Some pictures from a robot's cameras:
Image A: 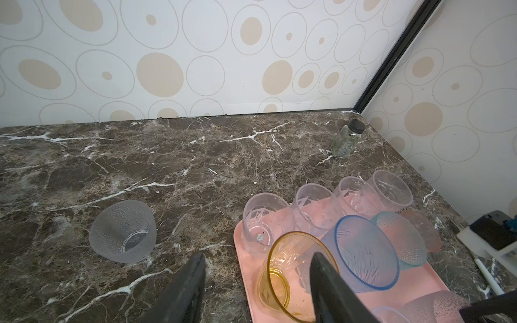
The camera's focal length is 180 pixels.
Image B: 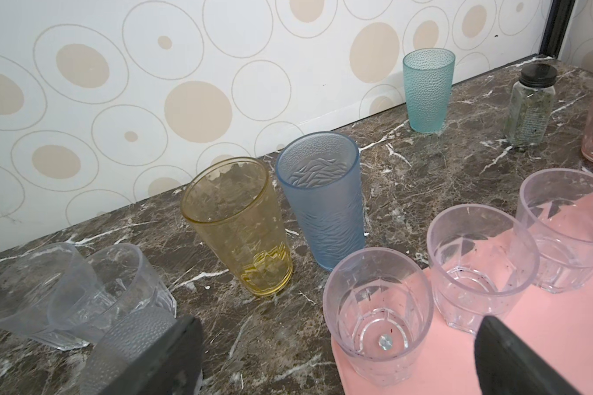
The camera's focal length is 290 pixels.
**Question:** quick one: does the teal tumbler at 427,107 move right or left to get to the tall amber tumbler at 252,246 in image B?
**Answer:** left

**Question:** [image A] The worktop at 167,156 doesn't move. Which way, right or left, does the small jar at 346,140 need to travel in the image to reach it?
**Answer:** left

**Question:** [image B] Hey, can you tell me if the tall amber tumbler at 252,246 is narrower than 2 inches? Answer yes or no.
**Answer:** no

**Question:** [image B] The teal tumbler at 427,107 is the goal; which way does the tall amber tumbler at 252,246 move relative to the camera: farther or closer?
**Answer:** farther

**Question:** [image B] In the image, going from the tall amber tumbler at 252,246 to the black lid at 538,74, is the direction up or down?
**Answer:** up

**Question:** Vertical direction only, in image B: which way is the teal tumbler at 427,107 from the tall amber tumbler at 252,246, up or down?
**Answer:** up

